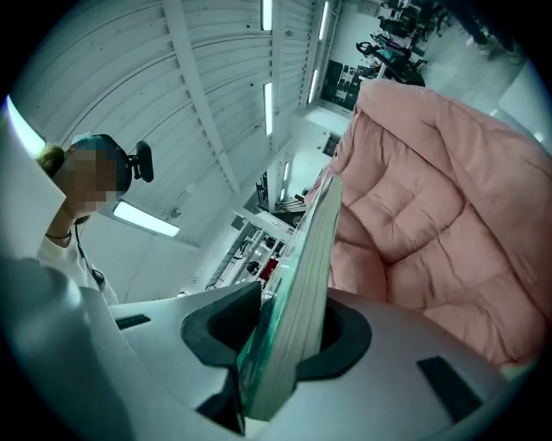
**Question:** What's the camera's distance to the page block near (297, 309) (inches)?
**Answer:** 2.5 inches

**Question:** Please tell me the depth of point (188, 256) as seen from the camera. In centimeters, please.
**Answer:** 252.6 centimeters

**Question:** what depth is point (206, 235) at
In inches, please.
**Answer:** 110.8 inches

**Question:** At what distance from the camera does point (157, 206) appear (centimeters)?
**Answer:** 149.3 centimeters

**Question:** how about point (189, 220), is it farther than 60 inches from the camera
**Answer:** yes

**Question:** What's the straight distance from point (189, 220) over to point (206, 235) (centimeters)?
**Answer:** 73.7 centimeters

